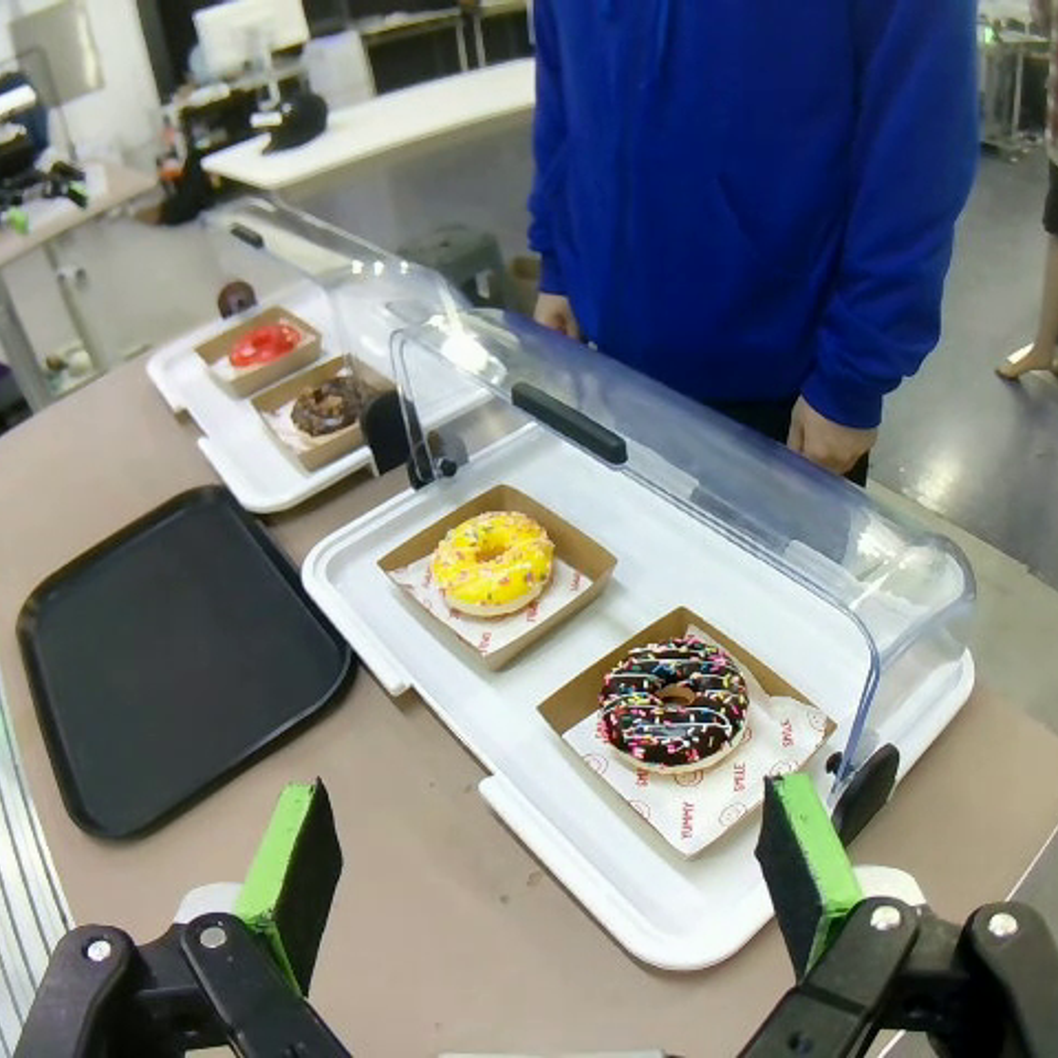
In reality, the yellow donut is 9.1 cm wide.
